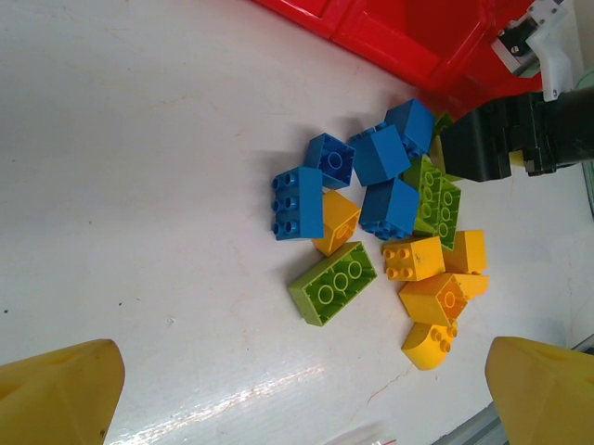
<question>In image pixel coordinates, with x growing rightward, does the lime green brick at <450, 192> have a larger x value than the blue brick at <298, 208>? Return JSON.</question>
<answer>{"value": "yes"}</answer>
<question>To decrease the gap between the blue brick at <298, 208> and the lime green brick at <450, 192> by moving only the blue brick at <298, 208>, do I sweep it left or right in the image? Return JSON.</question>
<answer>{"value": "right"}</answer>
